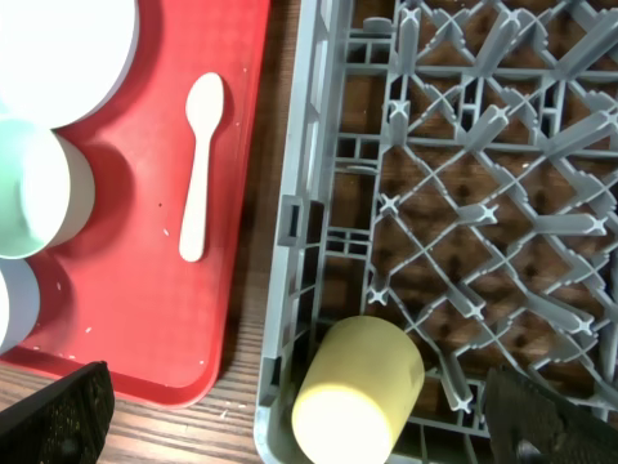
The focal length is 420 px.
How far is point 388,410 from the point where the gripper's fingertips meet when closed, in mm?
139

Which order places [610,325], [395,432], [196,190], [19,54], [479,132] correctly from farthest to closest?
[19,54]
[196,190]
[610,325]
[479,132]
[395,432]

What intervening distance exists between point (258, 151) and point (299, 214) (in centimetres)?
11.1

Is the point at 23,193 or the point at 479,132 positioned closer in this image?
the point at 479,132

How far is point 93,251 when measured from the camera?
37.4 cm

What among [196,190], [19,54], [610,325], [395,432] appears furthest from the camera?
[19,54]

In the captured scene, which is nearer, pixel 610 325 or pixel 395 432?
pixel 395 432

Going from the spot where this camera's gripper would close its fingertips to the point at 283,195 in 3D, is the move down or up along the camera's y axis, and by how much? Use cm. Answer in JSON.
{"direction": "up", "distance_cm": 5.5}

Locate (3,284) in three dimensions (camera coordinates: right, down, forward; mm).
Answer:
(-259, 44, 343)

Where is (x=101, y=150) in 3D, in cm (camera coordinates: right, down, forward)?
(-18.9, -7.4, 37.2)

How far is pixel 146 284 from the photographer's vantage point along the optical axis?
0.364m

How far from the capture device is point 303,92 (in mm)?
236

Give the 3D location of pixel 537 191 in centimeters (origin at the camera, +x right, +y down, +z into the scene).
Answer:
(16.4, -2.9, 30.3)

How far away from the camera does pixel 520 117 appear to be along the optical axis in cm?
29.5

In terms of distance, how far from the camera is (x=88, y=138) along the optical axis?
1.229ft

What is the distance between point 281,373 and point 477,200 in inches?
7.31

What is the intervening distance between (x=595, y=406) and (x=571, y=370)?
0.084 ft

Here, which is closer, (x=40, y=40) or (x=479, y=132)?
(x=479, y=132)

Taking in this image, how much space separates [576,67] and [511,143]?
0.192 ft

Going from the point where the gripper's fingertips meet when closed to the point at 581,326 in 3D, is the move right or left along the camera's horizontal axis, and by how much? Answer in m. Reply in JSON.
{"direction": "right", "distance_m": 0.141}

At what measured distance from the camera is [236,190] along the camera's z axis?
1.112 feet

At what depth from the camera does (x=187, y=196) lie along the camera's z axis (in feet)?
1.163

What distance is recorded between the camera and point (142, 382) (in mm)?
365

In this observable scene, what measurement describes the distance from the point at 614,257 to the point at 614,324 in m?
0.045

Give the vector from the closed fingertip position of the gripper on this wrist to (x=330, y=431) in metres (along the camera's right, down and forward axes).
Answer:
(0.014, 0.066, 0.117)

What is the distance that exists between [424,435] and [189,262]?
0.740ft

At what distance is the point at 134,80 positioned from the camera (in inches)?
14.36
